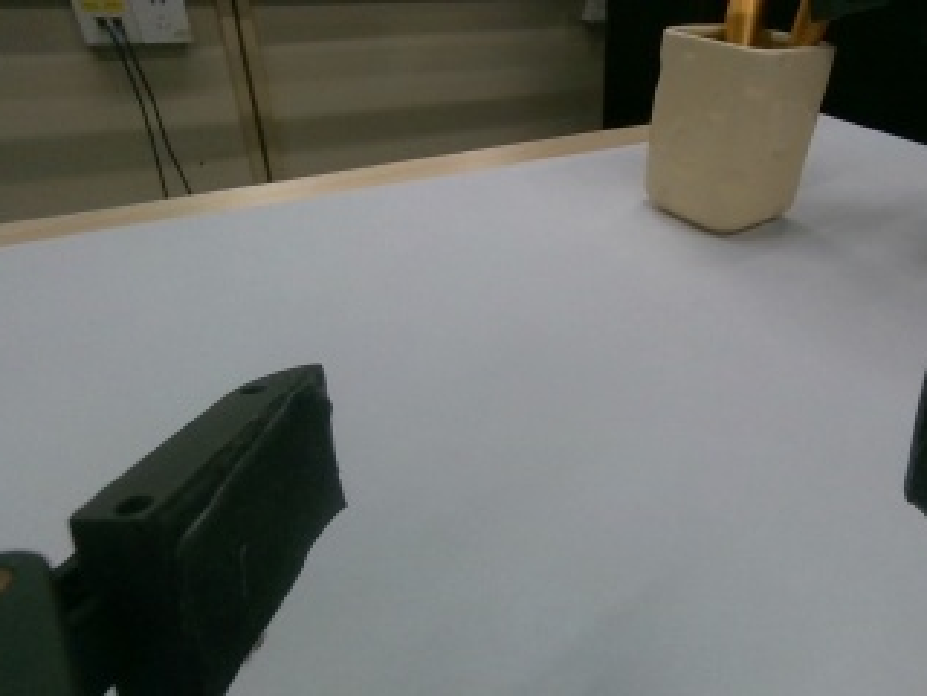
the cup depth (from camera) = 35.0 cm.
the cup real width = 9.5 cm.
